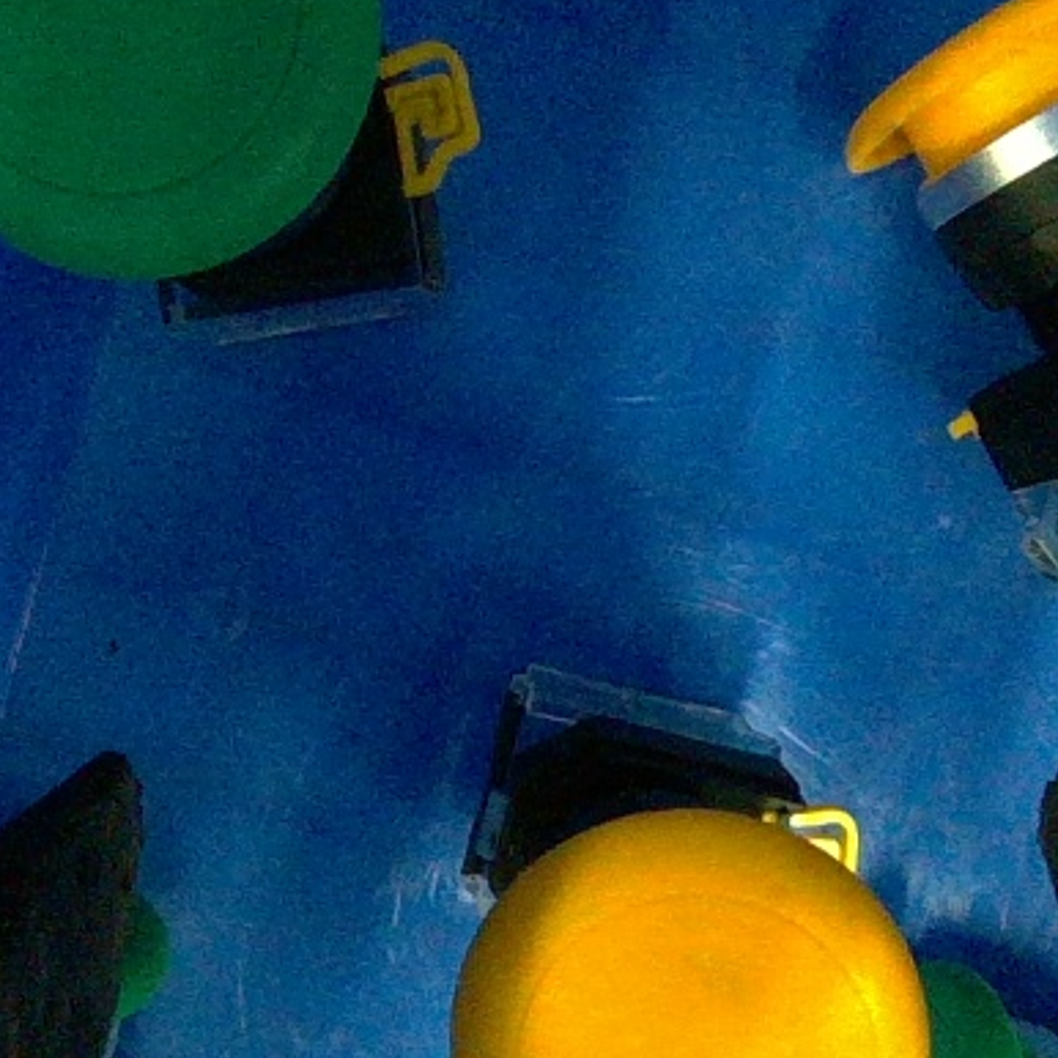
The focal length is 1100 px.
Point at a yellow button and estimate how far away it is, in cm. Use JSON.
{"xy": [689, 1023], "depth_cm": 8.2}
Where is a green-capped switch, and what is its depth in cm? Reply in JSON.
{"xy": [135, 67], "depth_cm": 8.6}
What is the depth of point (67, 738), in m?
0.156
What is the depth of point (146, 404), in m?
0.154
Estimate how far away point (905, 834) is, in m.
0.154
